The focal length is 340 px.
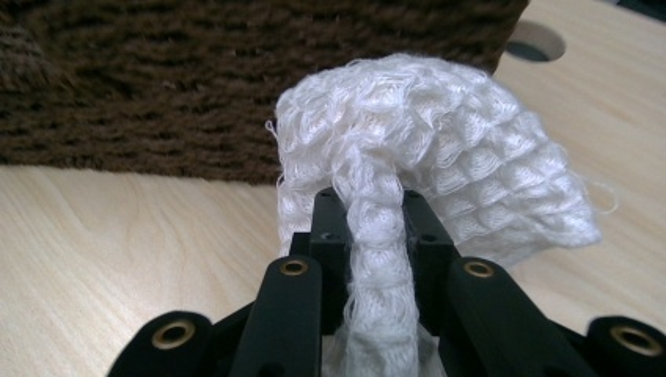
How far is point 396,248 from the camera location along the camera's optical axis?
0.260 ft

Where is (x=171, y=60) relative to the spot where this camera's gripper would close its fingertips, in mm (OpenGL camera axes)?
(-64, 51, -5)

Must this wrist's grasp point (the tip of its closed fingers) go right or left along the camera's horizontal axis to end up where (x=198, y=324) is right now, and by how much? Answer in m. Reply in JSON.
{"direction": "left", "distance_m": 0.032}

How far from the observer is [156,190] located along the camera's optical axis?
18.1cm

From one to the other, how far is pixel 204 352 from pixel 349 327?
0.03 m

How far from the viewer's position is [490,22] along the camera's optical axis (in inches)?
3.72

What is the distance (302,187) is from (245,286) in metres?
0.07

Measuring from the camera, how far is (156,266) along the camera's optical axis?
0.16 m

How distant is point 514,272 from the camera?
6.20 inches

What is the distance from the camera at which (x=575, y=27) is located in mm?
255

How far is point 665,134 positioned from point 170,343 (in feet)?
0.89

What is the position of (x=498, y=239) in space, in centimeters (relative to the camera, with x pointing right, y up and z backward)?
(5.7, -1.8, -11.7)

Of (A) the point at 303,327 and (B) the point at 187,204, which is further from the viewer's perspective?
(B) the point at 187,204

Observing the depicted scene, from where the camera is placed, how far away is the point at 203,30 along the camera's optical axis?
10.5cm

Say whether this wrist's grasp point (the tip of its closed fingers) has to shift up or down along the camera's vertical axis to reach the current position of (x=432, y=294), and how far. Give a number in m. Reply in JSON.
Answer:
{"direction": "down", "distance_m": 0.017}

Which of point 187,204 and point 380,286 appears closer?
point 380,286

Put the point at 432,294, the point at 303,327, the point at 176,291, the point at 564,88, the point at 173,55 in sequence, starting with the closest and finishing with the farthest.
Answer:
the point at 303,327 < the point at 432,294 < the point at 173,55 < the point at 176,291 < the point at 564,88

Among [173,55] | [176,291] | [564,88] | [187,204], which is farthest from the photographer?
[564,88]

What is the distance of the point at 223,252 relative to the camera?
163 millimetres

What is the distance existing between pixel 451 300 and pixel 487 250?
65 millimetres

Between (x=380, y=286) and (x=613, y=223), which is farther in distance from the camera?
(x=613, y=223)

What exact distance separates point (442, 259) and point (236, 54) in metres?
0.09

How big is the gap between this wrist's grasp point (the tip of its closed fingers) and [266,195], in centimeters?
8.0

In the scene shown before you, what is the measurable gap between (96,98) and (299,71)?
0.312 ft

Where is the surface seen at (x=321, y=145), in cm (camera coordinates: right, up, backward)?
(-0.3, 1.2, -9.8)

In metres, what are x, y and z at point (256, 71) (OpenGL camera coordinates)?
(-0.026, 0.040, -0.118)

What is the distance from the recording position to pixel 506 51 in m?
0.25
